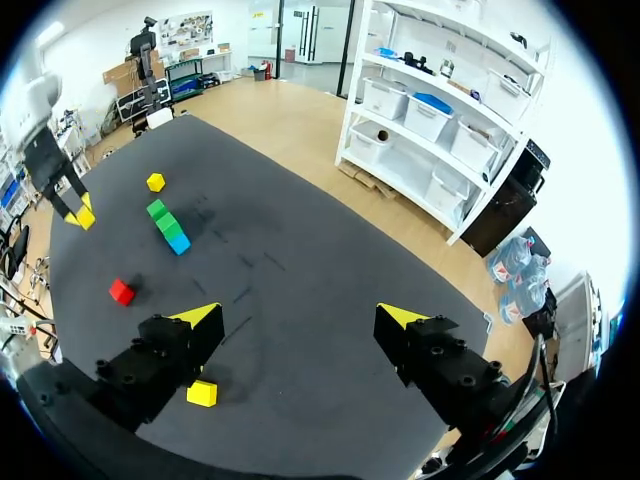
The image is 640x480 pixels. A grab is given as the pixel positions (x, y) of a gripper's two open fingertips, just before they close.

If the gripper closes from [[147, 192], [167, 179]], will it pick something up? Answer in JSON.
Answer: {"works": true}

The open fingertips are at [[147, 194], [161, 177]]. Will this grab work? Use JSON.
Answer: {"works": true}

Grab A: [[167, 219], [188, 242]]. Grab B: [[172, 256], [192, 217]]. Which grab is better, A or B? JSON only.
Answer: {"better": "A", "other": "slips"}

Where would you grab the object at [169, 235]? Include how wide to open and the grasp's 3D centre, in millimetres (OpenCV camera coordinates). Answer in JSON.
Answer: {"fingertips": [[162, 243], [185, 225]], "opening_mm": 52, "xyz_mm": [-221, 2, 302]}

